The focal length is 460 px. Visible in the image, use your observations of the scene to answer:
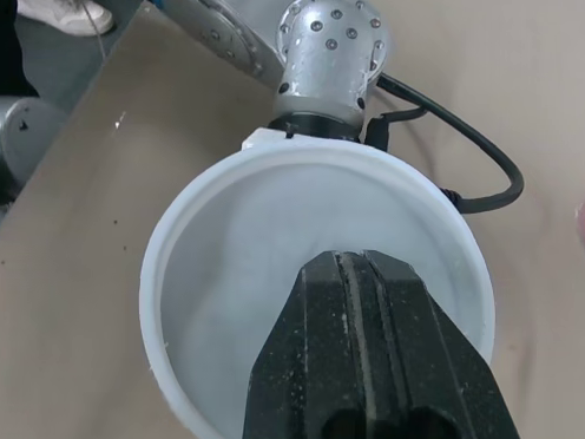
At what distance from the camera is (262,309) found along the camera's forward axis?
0.097 metres

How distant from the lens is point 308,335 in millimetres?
66

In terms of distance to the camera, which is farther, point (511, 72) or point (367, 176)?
point (511, 72)

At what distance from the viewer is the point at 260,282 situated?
0.098m

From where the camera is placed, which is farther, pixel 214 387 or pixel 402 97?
pixel 402 97

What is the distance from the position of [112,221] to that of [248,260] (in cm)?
16.6

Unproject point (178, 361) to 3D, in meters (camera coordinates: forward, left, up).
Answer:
(0.087, 0.021, -0.027)

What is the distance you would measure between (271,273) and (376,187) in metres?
0.029

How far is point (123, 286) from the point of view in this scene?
0.226 meters

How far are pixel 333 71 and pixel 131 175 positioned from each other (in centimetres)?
12.3

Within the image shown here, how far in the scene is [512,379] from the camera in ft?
0.751

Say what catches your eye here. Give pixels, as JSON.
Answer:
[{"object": "shoe", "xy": [61, 0]}]

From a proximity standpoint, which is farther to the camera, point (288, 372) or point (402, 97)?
point (402, 97)

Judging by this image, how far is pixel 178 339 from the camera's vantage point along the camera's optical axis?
0.088 metres

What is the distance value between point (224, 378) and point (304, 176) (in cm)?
4.4

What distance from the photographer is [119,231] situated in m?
0.238

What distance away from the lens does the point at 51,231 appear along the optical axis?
234mm

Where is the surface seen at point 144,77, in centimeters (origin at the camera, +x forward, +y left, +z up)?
(28.4, 9.0, 8.7)
